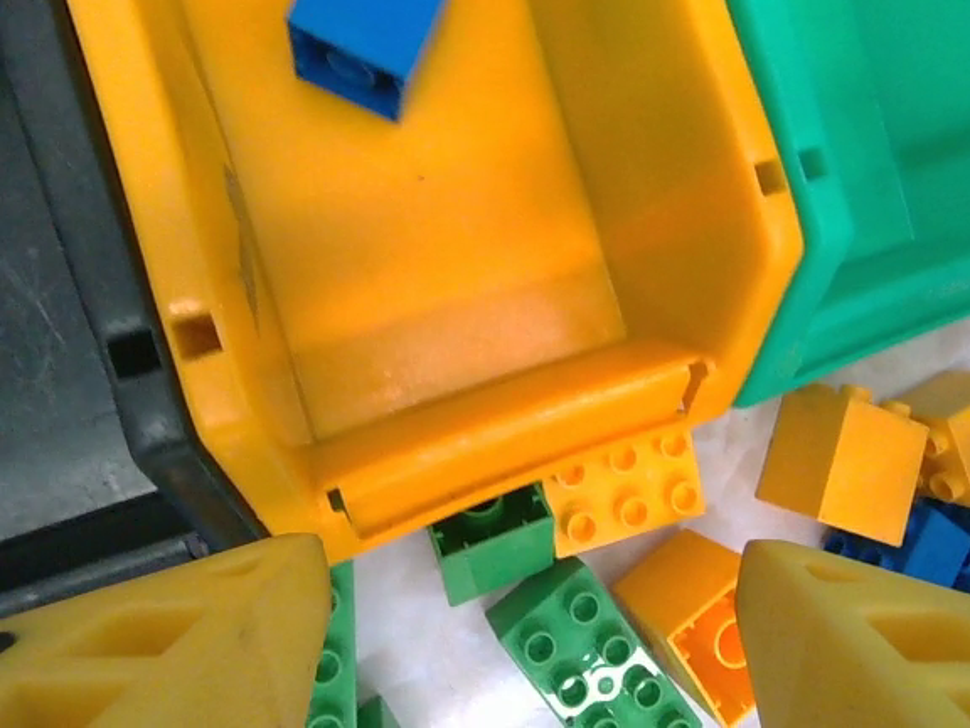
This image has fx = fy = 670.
> If the gripper stays where it is, which is closer to its fingertips, the orange bin at <416, 310> or the blue lego at <364, 12>?
The orange bin.
> As the image shows it, is the blue lego at <364, 12> left or right of the tall yellow block at <844, 454>?
Left.
> Which vertical direction in the frame gets the orange bin at <416, 310> over to the tall yellow block at <844, 454>?
Down.
